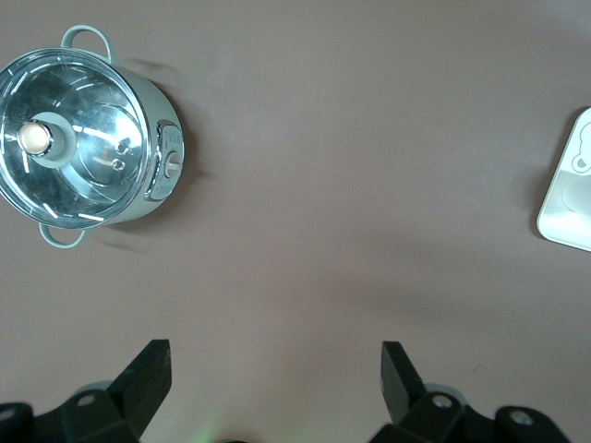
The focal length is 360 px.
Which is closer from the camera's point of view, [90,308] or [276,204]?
[276,204]

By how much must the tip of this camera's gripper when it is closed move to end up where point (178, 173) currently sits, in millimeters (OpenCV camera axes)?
(-177, -143, 396)

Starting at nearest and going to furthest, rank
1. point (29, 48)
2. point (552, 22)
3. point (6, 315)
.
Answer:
point (552, 22) < point (29, 48) < point (6, 315)

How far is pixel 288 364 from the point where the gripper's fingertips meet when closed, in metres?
0.53

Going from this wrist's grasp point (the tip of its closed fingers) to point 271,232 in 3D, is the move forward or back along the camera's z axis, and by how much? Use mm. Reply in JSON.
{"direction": "forward", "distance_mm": 459}

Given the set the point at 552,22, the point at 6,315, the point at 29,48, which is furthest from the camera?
the point at 6,315

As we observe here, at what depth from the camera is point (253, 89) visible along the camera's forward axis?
589 mm

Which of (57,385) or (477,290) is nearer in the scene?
(477,290)

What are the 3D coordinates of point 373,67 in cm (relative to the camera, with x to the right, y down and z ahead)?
(12.1, -25.4, 57.3)

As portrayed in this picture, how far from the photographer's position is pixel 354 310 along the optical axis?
63.6 cm

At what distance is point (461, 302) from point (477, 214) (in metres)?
0.15

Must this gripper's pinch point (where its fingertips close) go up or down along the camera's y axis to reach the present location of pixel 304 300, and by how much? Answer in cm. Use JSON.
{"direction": "down", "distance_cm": 7.1}

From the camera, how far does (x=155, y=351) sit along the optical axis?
0.14 meters

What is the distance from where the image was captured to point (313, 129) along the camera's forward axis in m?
0.59

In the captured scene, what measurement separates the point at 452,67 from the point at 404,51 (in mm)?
79

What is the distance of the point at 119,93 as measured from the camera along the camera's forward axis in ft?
1.69

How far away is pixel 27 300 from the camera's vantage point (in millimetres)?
671

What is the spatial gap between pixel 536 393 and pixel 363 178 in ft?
1.63

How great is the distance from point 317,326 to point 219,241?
0.23 m

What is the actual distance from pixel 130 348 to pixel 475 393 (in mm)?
643

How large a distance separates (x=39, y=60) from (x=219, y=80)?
246 mm

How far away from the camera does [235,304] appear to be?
64.8 cm

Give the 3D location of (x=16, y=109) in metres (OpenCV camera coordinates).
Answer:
(-0.399, -0.164, 0.501)

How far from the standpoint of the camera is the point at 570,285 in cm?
60.4

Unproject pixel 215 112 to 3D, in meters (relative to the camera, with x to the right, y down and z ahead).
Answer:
(-0.139, -0.190, 0.599)

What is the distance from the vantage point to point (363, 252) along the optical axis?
61.9 centimetres
